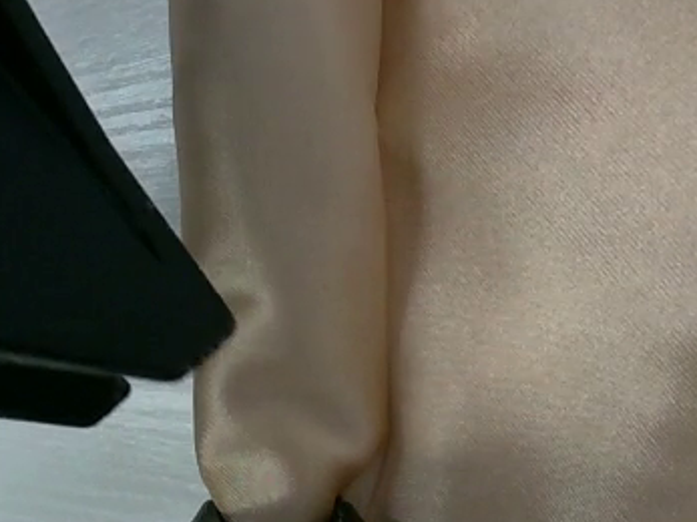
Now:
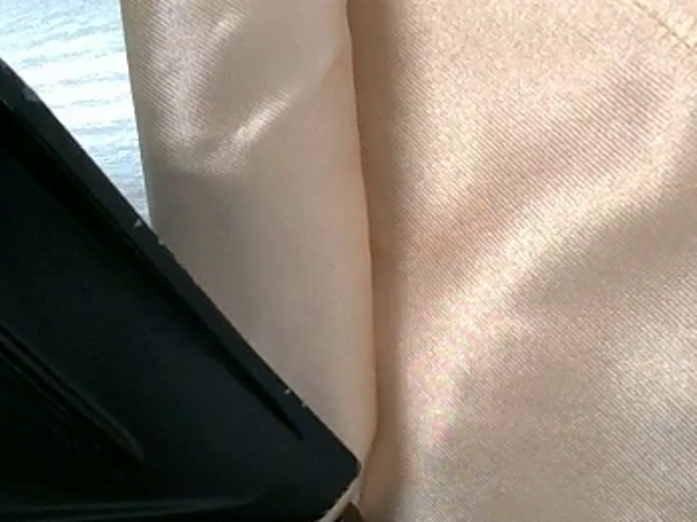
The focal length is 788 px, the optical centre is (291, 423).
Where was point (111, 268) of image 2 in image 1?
moved
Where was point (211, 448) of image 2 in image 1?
moved
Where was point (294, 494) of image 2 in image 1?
moved
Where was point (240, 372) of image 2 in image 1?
moved
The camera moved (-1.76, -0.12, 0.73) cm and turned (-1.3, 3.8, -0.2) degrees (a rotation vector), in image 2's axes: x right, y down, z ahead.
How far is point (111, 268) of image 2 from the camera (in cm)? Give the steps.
In image 1: it moved, so can't triangulate
Estimated depth ≈ 11.0 cm
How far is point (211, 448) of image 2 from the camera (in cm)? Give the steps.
In image 1: it moved, so can't triangulate
Estimated depth ≈ 11.9 cm
